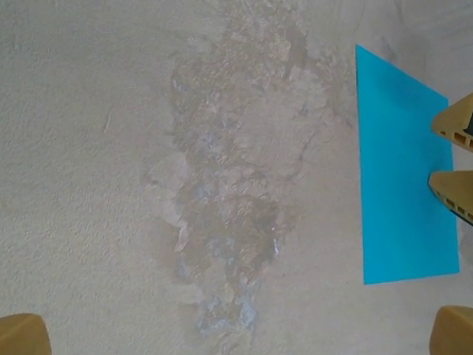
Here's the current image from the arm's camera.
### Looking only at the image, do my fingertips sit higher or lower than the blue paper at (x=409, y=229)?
lower

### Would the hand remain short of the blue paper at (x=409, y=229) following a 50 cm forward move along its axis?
no

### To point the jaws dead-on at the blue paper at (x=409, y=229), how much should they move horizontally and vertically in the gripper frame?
15.9 cm right, 13.6 cm down

